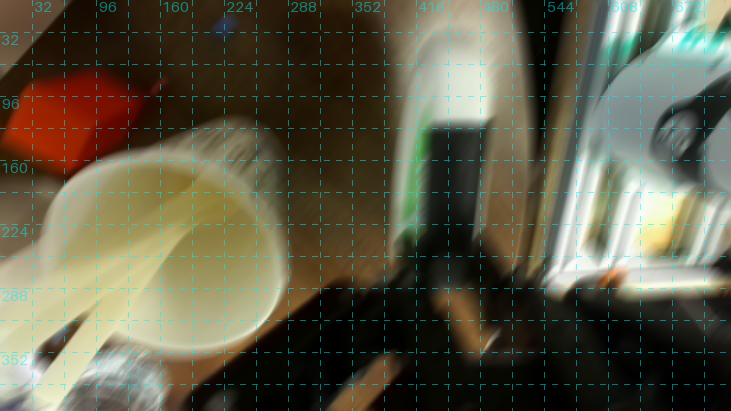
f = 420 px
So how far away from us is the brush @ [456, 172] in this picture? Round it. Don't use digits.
Thirteen centimetres.

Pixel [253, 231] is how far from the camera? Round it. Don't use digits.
Twenty-two centimetres.

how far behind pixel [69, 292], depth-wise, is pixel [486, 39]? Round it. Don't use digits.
Nine centimetres.

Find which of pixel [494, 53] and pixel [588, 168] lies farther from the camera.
Pixel [588, 168].

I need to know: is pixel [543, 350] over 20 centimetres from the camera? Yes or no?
No.

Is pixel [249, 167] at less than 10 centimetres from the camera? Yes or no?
No.

